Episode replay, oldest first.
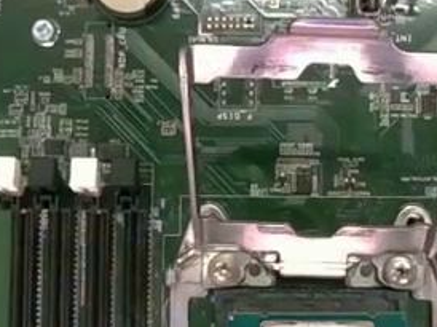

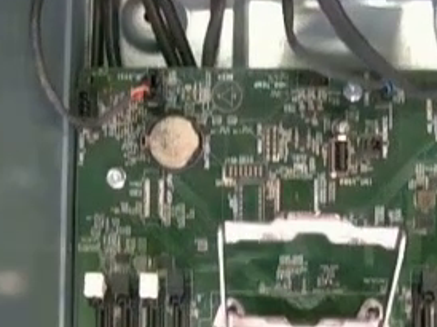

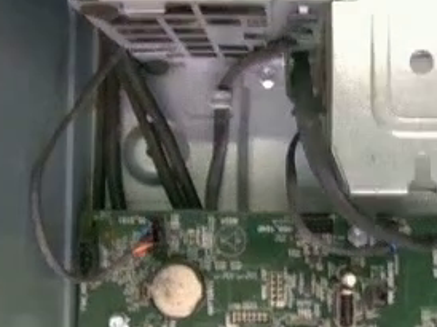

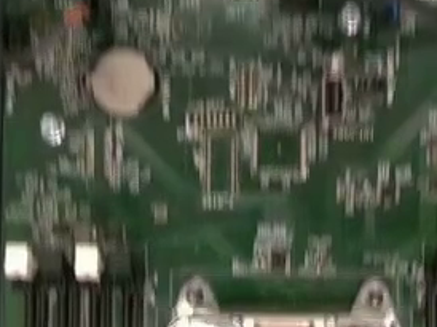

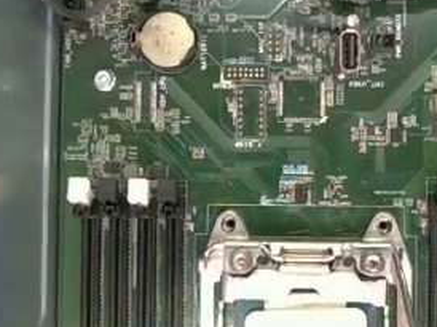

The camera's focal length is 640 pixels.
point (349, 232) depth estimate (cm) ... 22.5
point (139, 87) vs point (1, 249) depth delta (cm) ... 3.5
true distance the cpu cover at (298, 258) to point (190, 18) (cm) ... 9.5
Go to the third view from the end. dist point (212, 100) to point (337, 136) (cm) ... 10.6
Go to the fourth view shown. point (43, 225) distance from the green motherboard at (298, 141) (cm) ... 8.5
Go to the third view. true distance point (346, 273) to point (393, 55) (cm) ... 10.5
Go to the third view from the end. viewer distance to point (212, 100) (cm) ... 26.5
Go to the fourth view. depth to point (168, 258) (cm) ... 20.2
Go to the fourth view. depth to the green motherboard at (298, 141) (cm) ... 19.8
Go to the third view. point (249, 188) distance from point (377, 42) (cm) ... 11.2
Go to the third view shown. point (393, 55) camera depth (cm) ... 16.6
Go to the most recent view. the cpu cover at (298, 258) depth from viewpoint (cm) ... 22.2
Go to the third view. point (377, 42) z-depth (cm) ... 16.7
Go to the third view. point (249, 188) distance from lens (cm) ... 26.6
